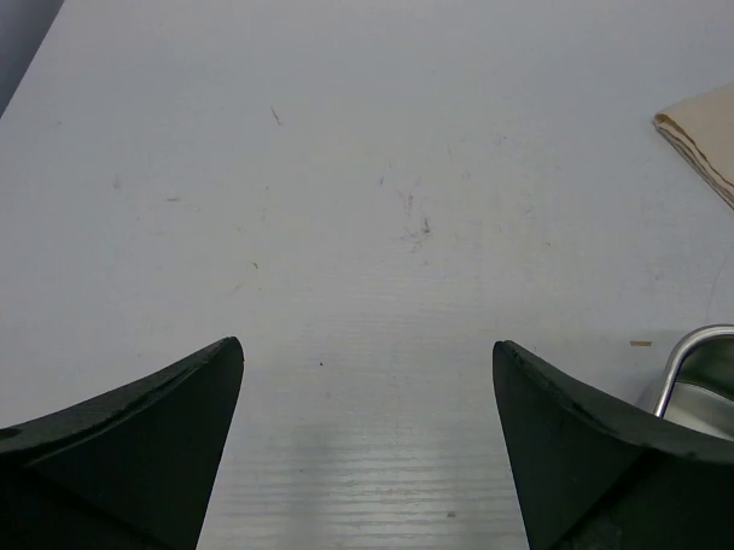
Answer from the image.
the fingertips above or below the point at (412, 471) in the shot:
Above
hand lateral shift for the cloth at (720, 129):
Right by 21.2 centimeters
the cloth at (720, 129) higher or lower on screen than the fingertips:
Higher
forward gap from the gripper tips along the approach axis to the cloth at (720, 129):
18.7 centimeters
